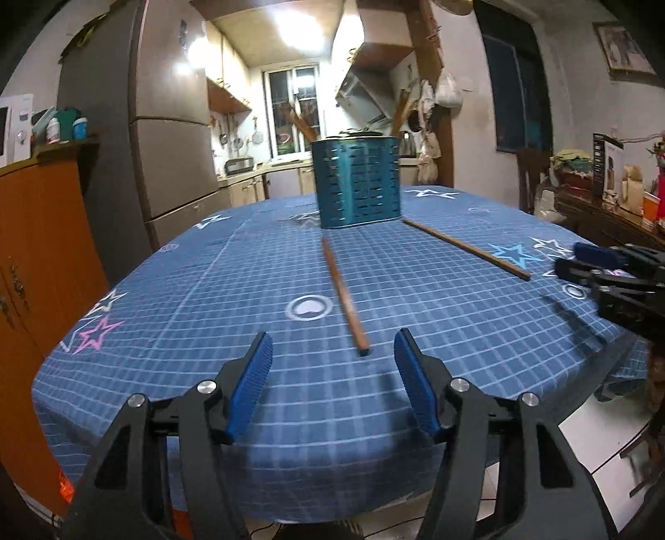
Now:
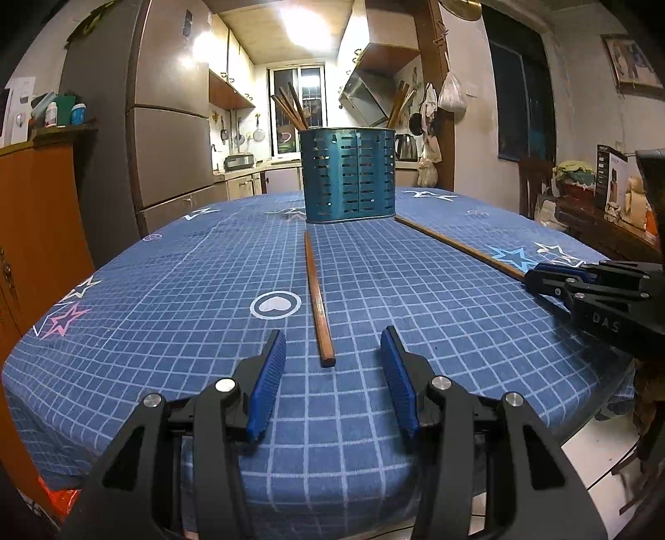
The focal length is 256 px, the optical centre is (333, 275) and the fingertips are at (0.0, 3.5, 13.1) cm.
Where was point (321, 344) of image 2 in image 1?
[357, 338]
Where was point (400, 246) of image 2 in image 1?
[410, 248]
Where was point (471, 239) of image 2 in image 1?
[473, 238]
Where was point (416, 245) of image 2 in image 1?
[424, 247]
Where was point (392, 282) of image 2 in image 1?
[408, 282]
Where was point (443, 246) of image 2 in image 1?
[449, 246]
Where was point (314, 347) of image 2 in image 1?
[351, 341]
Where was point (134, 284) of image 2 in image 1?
[164, 295]
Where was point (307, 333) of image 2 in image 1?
[343, 330]
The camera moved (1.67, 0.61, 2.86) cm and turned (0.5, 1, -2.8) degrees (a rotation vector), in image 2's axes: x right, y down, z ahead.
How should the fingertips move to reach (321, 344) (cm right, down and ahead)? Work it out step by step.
Match in image 1: (357, 338)
Lens distortion: small
With the camera's turn undone = (357, 338) rotated by (-0.5, -1, 2.8) degrees = (349, 341)
Parallax in x = 349 - 321 = 28 px
Pixels from centre = 349 - 333 = 16 px
Depth = (focal length · move right - pixels from centre · move ahead) / parallax = (256 · 1.67 - 16 · 2.86) / 28 = (427.52 - 45.76) / 28 = 381.76 / 28 = 13.6 cm
Right of the camera = (x - centre x) · depth / focal length = (321 - 333) · 13.6 / 256 = -0.6 cm
Down from the camera = (y - centre y) · depth / focal length = (344 - 275) · 13.6 / 256 = 3.7 cm
From the fingertips = (right, down, depth) - fingertips = (-0.6, 3.7, 13.6) - (0.0, 3.5, 13.1) = (-0.6, 0.2, 0.5) cm
If I closed now, would that point be between the fingertips? yes
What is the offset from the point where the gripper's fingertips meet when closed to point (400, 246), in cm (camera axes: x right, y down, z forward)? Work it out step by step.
Match in image 1: (410, 248)
Lens distortion: small
With the camera's turn undone = (410, 248) rotated by (-0.5, -1, 2.8) degrees = (406, 254)
Parallax in y = 254 - 246 = 8 px, too small to triangulate
Depth ≈ 26.6 cm
Right of the camera ≈ 7.2 cm
Down from the camera ≈ -3.1 cm
From the fingertips = (right, down, depth) - fingertips = (7.2, -3.1, 26.6) - (0.0, 3.5, 13.1) = (7.2, -6.6, 13.5) cm
If I closed now, would that point be between the fingertips? no
